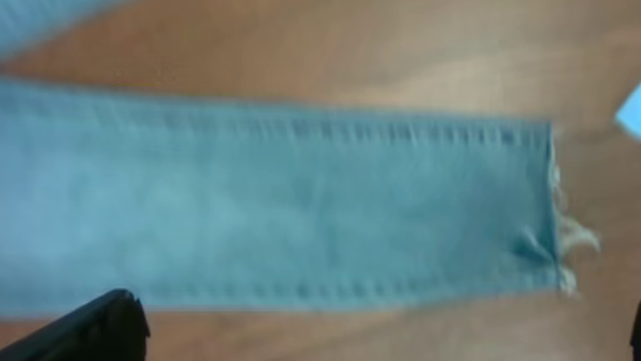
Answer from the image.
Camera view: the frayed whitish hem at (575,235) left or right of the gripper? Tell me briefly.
Looks like right.
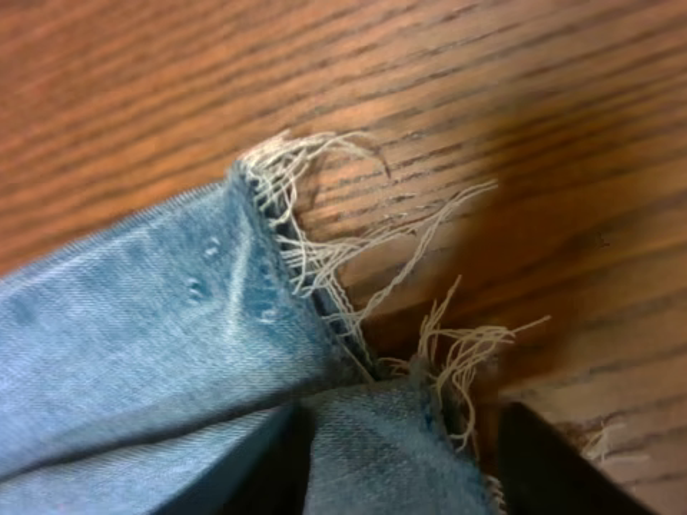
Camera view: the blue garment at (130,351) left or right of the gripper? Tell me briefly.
Looks like left.
